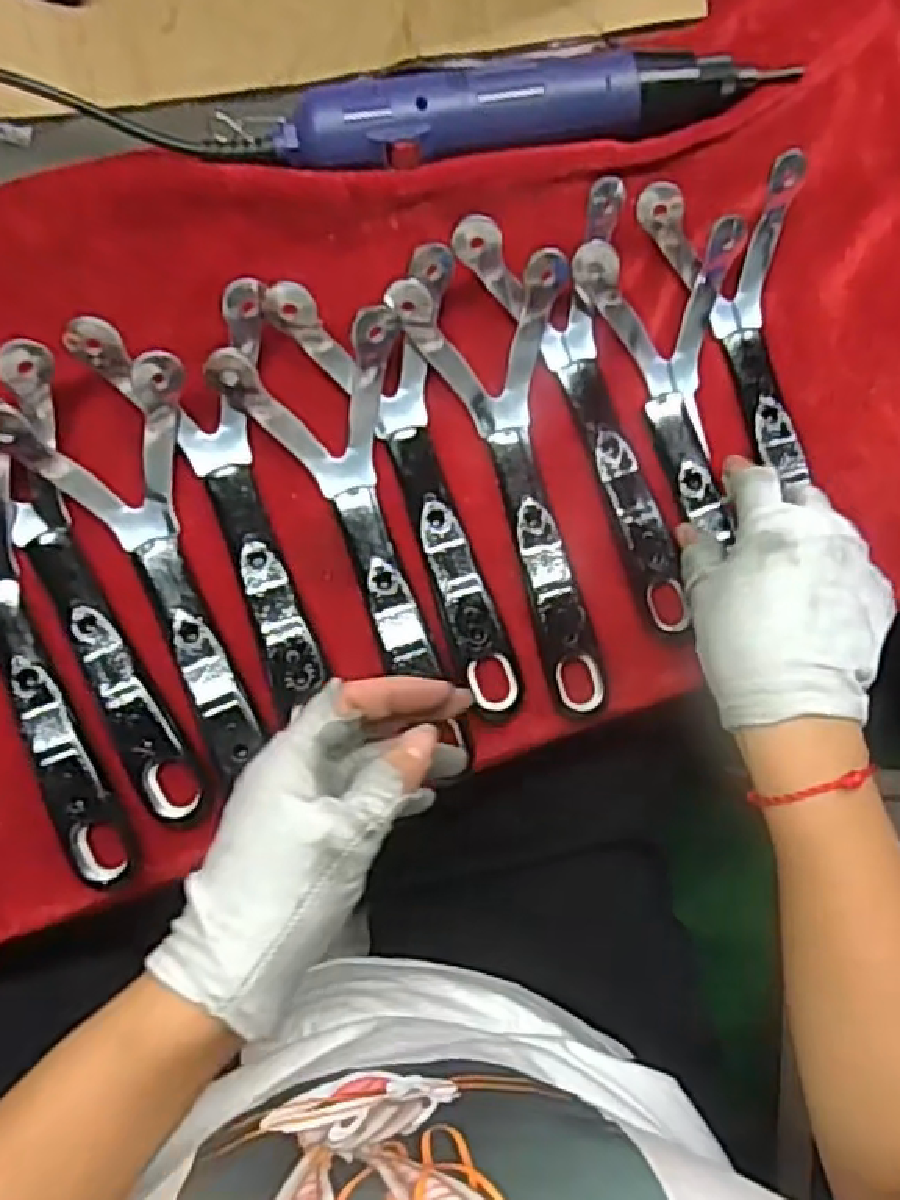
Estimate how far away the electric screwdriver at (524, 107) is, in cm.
45.8
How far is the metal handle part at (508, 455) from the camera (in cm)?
45.6
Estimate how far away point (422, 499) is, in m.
0.43
